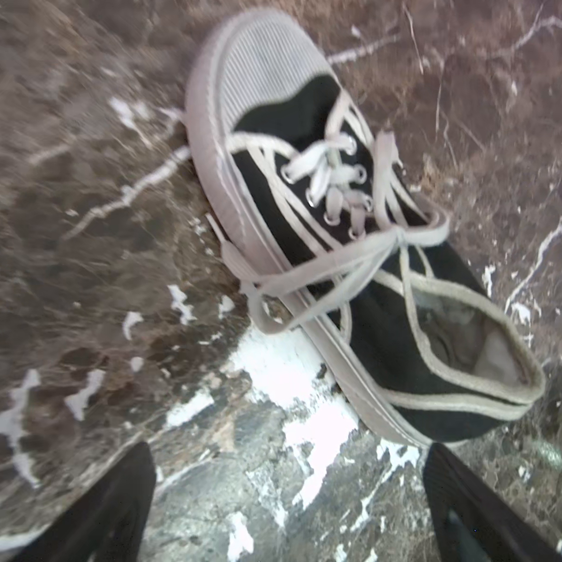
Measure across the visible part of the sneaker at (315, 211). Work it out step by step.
Actual size ≈ 22.9 cm
Edge pixels: (210, 37), (456, 442)
Size in the image = √((456 − 210)² + (442 − 37)²) = 474 px
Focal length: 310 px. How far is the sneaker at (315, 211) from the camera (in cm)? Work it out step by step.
Depth = focal length × actual size / size in the image = 310 × 22.9 / 474 = 15.0 cm
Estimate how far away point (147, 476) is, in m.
0.09
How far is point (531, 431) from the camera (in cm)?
27.0
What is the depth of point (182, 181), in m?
0.17
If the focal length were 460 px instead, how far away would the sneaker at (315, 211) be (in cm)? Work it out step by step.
Depth = focal length × actual size / size in the image = 460 × 22.9 / 474 = 22.2 cm
